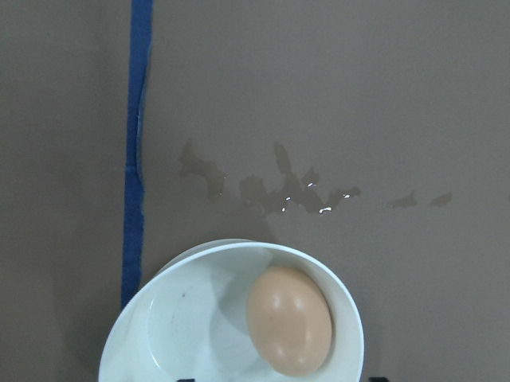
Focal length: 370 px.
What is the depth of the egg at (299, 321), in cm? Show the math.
Physical span ≈ 4.3 cm
Endpoints: (247, 321), (331, 321)
Span in the image = 331 - 247 = 84 px
Distance = focal length × physical span / span in the image = 370 × 4.3 / 84 = 18.9 cm
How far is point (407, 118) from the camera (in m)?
0.215
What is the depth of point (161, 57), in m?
0.185
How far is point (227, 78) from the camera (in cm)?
19.3
